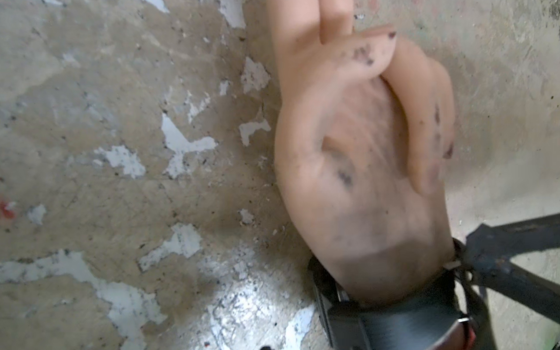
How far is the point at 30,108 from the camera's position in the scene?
10.5 centimetres

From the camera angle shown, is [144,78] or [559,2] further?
[559,2]

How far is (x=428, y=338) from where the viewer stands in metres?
0.101

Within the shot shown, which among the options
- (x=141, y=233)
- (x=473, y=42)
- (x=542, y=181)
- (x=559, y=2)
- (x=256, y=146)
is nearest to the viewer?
(x=141, y=233)

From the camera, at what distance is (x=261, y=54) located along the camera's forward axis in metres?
0.142

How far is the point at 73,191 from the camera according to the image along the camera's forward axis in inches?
4.23

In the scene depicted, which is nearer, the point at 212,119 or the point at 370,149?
the point at 370,149

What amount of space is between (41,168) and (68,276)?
0.034 metres

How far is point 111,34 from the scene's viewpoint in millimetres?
116

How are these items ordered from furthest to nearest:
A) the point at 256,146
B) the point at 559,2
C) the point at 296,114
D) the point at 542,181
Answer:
the point at 559,2 → the point at 542,181 → the point at 256,146 → the point at 296,114

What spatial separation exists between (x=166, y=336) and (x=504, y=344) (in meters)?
0.291

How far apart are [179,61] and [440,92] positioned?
10.1 cm

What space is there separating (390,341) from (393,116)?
78 mm

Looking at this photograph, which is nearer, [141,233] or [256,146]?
[141,233]

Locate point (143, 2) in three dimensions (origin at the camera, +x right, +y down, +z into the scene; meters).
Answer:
(-0.050, -0.060, 0.121)

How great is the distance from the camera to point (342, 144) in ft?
0.320

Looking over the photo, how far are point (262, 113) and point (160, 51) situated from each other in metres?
0.045

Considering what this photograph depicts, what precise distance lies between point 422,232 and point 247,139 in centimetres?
8.4

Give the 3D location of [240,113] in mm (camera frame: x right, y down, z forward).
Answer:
(-17, -25, 136)

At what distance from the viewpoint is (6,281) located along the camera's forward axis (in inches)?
3.88

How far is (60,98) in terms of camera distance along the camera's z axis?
10.8 centimetres

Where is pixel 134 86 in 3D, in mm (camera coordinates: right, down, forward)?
(-53, -30, 118)

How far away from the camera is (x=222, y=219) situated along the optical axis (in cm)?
12.9
